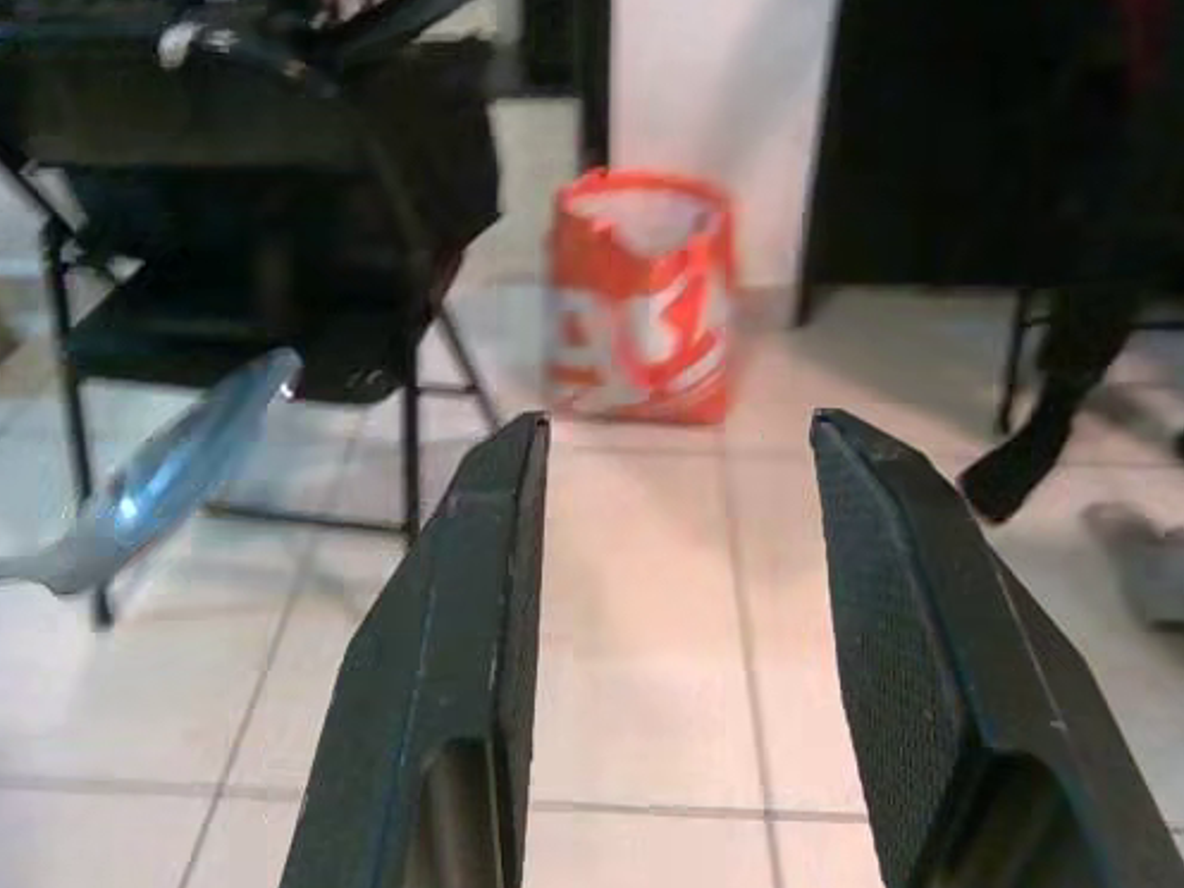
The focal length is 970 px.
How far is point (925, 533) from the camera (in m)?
0.08
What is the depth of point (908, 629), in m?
0.08
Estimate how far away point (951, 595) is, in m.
0.07
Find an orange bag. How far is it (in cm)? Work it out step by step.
Position in the image: (645, 273)
Opposite edges: (553, 295), (732, 298)
Span in the image = sqrt((732 - 553)^2 + (298 - 295)^2) = 179 px
Physical span: about 24.2 cm
Distance from the camera = focal length * physical span / span in the image = 970 * 24.2 / 179 = 131.1 cm
